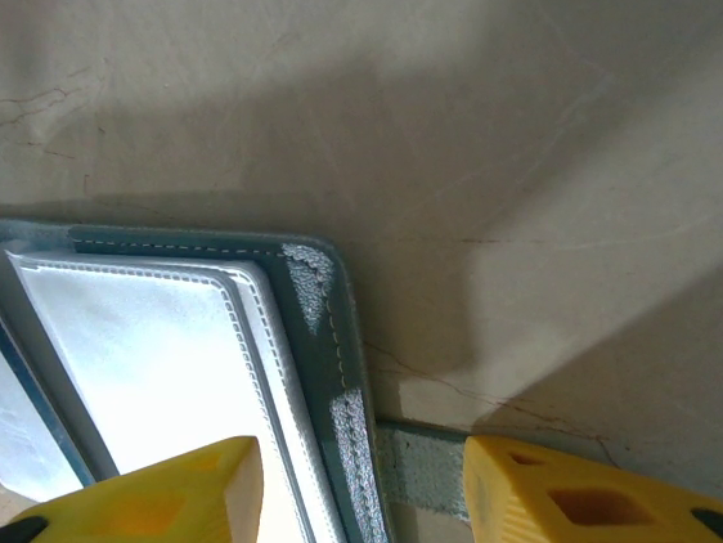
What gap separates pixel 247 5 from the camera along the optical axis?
6.7 cm

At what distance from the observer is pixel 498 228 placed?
2.72 inches

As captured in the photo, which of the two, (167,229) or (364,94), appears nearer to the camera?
(364,94)

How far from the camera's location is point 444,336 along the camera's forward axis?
8.2 centimetres

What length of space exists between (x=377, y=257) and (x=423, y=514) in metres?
0.061

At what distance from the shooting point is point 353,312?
80mm

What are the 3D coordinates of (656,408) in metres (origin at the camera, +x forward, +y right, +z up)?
(0.073, 0.043, -0.020)

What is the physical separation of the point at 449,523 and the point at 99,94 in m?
0.105

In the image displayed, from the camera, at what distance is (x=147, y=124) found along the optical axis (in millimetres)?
84

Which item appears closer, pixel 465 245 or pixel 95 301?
pixel 465 245

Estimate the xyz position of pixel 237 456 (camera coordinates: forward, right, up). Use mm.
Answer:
(81, -20, -30)

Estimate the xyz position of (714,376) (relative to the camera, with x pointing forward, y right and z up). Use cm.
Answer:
(6.8, 4.7, -1.4)

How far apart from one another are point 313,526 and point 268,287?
58 mm

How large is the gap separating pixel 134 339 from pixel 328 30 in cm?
6.8

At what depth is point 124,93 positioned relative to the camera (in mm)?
83

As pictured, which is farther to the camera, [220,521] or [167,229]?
[167,229]

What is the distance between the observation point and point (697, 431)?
0.073 m

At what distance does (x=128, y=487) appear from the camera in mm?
71

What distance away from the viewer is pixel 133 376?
105 millimetres

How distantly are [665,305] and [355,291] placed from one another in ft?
0.146

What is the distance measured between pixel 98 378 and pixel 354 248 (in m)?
0.071
